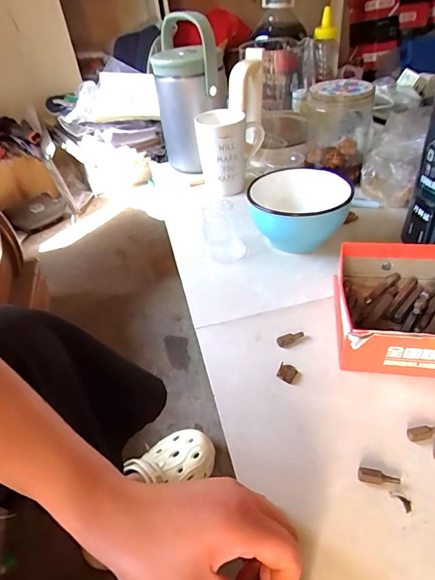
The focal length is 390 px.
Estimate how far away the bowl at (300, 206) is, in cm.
54.3
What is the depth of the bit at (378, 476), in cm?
29.5
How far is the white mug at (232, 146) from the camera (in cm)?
67.2
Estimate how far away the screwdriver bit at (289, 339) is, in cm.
41.1
